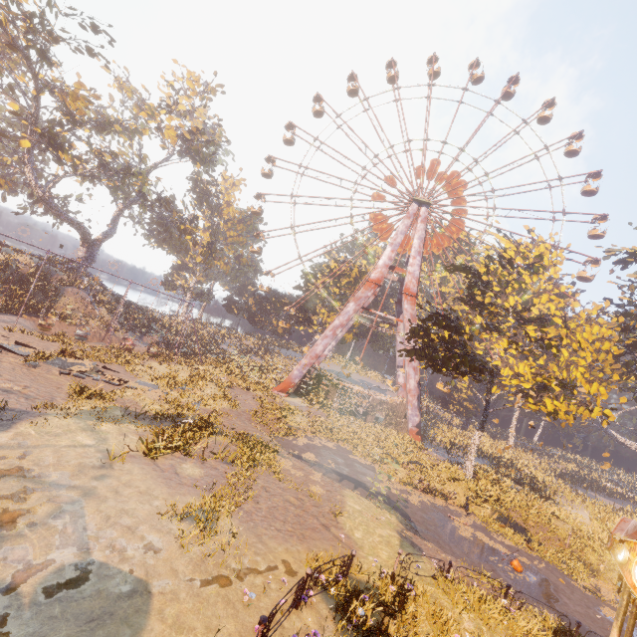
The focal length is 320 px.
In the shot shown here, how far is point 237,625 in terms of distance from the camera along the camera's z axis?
677cm

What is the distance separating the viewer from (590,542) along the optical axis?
19.7 m

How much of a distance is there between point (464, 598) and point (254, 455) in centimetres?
955

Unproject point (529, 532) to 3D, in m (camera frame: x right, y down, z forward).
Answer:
(12.82, 13.06, 19.39)

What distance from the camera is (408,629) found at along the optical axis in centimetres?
831

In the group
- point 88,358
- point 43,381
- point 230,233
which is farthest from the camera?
point 230,233

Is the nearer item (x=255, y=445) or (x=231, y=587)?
(x=231, y=587)

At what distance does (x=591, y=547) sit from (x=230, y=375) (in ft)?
98.1

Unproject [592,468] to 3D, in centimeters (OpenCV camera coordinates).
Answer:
(5935, 3242, 6894)

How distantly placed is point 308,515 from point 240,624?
5485mm

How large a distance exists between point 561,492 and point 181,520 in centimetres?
4423

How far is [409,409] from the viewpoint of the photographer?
110 ft

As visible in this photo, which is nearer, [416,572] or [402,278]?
[416,572]

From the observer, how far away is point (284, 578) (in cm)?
812

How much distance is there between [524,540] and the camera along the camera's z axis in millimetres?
19188

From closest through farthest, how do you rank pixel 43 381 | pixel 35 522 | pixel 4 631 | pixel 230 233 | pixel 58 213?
pixel 4 631
pixel 35 522
pixel 43 381
pixel 58 213
pixel 230 233

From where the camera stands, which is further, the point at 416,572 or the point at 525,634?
the point at 416,572

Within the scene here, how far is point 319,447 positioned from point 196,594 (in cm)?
1608

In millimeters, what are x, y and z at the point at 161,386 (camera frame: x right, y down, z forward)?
(-10897, 4739, 22141)

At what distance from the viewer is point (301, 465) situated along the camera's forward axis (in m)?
16.8

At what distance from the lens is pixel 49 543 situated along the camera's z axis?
23.2ft

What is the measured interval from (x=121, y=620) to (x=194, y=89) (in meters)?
54.0

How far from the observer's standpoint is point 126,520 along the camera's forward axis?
8539 mm
